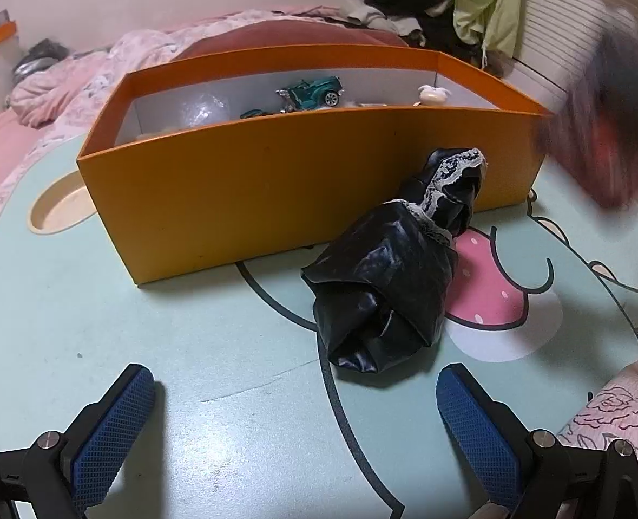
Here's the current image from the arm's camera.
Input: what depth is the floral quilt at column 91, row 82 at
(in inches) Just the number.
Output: 20.9
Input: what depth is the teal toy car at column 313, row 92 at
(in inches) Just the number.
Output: 7.8
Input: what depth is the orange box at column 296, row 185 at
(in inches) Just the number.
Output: 4.9
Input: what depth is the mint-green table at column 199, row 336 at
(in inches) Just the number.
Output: 4.7
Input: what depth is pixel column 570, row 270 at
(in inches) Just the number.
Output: 6.2
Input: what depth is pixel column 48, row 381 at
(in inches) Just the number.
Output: 3.9
